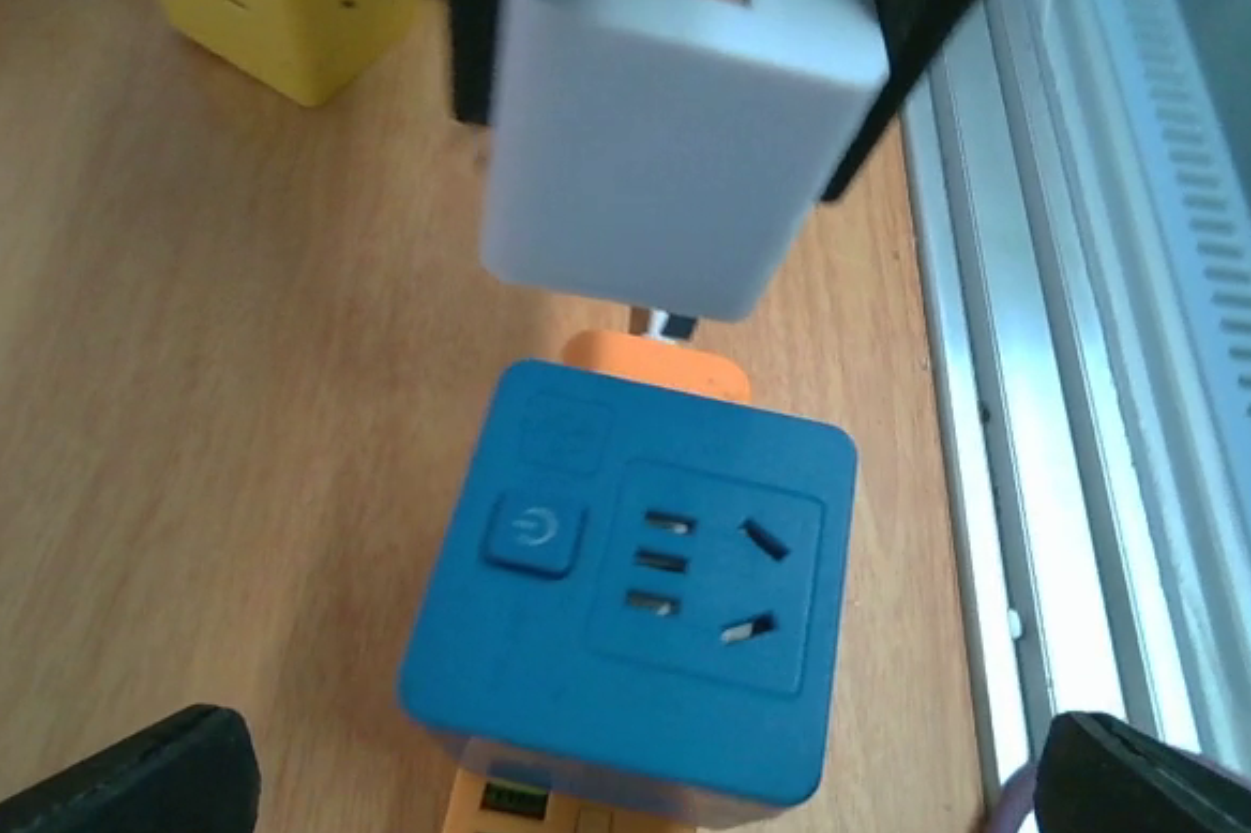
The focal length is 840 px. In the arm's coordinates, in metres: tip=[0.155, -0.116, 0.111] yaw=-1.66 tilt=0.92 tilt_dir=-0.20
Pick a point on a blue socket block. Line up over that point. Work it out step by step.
Blue socket block: pixel (628, 634)
Going straight down, the gripper lands at: (630, 774)
Error right in the picture ~ -0.001 m
Error up in the picture ~ 0.018 m
Picture right, in the arm's axes = (cos(yaw), sin(yaw)) = (cos(-1.66), sin(-1.66)) = (-0.089, -0.996)
Picture up, in the arm's axes = (-sin(yaw), cos(yaw)) = (0.996, -0.089)
Move = error right * picture right + error up * picture up = -0.001 * (-0.089, -0.996) + 0.018 * (0.996, -0.089) = (0.018, -0.001) m
Target = tip + move = (0.155, -0.116) + (0.018, -0.001) = (0.173, -0.117) m
Distance to move = sqrt(0.018**2 + (-0.001)**2) = 0.018 m
Lined up already (within 0.02 m)? 0.018 < 0.02, so yes
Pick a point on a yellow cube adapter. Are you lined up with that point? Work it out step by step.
Yellow cube adapter: pixel (303, 20)
Going straight down, the gripper lands at: (630, 774)
Error right in the picture ~ -0.093 m
Error up in the picture ~ 0.205 m
Picture right, in the arm's axes = (cos(yaw), sin(yaw)) = (cos(-1.66), sin(-1.66)) = (-0.089, -0.996)
Picture up, in the arm's axes = (-sin(yaw), cos(yaw)) = (0.996, -0.089)
Move = error right * picture right + error up * picture up = -0.093 * (-0.089, -0.996) + 0.205 * (0.996, -0.089) = (0.212, 0.074) m
Target = tip + move = (0.155, -0.116) + (0.212, 0.074) = (0.367, -0.042) m
Distance to move = sqrt(0.212**2 + 0.074**2) = 0.225 m
Lined up (within 0.02 m)? 0.225 >= 0.02, so no
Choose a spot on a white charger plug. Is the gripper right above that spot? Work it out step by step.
White charger plug: pixel (684, 95)
Going straight down, the gripper lands at: (630, 774)
Error right in the picture ~ 0.000 m
Error up in the picture ~ 0.077 m
Picture right, in the arm's axes = (cos(yaw), sin(yaw)) = (cos(-1.66), sin(-1.66)) = (-0.089, -0.996)
Picture up, in the arm's axes = (-sin(yaw), cos(yaw)) = (0.996, -0.089)
Move = error right * picture right + error up * picture up = 0.000 * (-0.089, -0.996) + 0.077 * (0.996, -0.089) = (0.077, -0.007) m
Target = tip + move = (0.155, -0.116) + (0.077, -0.007) = (0.232, -0.123) m
Distance to move = sqrt(0.077**2 + (-0.007)**2) = 0.077 m
Lined up (within 0.02 m)? 0.077 >= 0.02, so no
